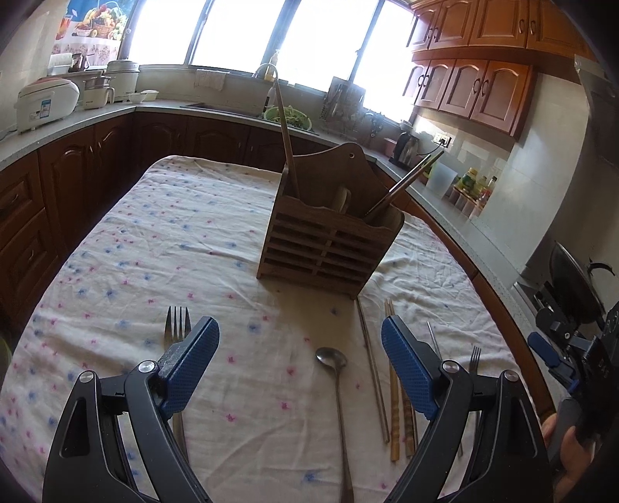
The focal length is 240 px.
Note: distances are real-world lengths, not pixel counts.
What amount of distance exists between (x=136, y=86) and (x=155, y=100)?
0.37m

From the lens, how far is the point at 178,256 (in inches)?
11.05

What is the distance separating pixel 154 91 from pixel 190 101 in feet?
0.93

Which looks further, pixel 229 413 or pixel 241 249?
pixel 241 249

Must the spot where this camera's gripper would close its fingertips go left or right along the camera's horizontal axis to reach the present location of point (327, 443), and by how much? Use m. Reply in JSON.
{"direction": "right", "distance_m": 0.026}

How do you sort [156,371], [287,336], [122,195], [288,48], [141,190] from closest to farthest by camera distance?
[156,371]
[287,336]
[141,190]
[122,195]
[288,48]

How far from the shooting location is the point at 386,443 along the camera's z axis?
16.6 cm

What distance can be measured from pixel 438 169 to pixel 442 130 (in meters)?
0.78

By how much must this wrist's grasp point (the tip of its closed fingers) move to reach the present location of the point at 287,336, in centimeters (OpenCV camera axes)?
(-1.0, 5.3, 11.3)

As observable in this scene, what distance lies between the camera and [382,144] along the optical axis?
155.0 cm

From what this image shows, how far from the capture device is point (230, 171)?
1.699 feet

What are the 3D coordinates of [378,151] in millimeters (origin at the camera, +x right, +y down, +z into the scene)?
(596, -753, 1567)

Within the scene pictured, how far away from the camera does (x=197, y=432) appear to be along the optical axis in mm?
137

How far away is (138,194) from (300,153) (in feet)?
3.26

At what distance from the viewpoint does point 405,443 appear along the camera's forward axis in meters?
0.17

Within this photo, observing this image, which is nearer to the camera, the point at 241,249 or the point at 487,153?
the point at 241,249

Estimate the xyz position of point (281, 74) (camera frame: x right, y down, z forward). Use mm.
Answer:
(-118, -1313, 1392)

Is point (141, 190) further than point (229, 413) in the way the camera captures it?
Yes

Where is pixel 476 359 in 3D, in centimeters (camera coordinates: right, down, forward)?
(28.9, 17.0, 27.6)

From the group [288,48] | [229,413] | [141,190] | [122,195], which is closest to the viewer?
[229,413]

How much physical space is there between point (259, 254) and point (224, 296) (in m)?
0.10

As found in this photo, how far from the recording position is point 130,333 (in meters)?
0.18

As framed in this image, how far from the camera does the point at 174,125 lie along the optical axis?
101.7 cm

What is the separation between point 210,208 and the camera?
393 millimetres

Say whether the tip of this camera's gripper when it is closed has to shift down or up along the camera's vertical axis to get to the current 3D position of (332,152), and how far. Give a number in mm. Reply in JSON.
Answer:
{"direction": "up", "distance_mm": 157}

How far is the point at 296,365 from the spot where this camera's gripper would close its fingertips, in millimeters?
116

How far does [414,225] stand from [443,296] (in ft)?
0.93
